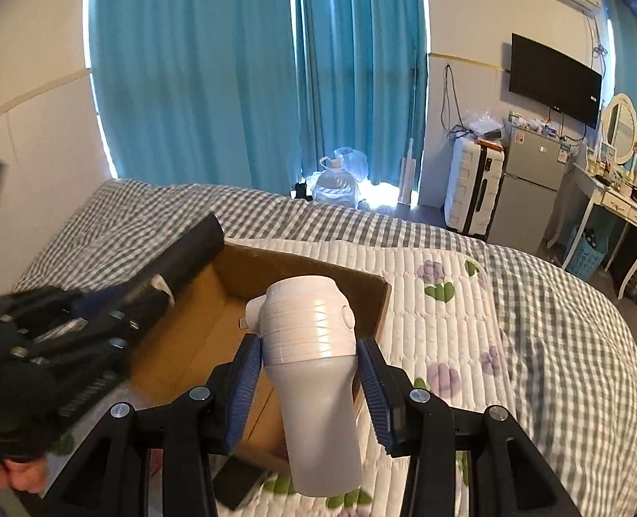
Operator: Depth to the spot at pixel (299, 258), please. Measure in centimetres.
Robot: 27.1 centimetres.
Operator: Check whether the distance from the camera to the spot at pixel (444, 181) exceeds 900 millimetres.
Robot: Yep.
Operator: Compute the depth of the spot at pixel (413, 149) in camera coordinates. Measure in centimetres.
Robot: 185.2 centimetres.
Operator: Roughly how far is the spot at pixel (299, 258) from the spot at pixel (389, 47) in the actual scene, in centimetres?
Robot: 197.4 centimetres.
